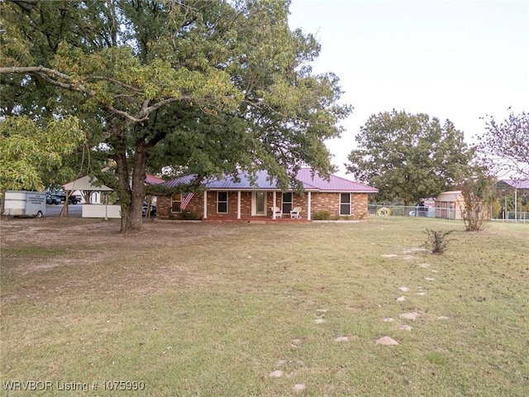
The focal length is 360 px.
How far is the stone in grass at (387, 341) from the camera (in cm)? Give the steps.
Edges: (375, 341), (398, 343)
Real size ~ 24.3 cm
Size in pixels = sqrt((398 - 375)**2 + (343 - 341)**2) = 23 px
Distance = focal length * real size / size in pixels = 360 * 24.3 / 23 = 380.3 cm
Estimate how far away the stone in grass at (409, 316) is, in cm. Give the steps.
Edges: (399, 315), (419, 315)
Real size ~ 25.8 cm
Size in pixels = 419 - 399 = 20 px
Distance = focal length * real size / size in pixels = 360 * 25.8 / 20 = 464.4 cm
